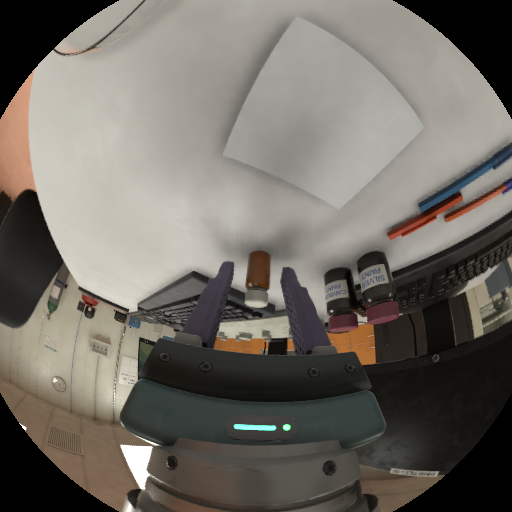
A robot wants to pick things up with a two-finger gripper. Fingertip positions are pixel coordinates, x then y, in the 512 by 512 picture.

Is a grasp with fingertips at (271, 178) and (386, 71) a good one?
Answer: Yes

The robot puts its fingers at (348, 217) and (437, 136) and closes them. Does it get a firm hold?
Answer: No

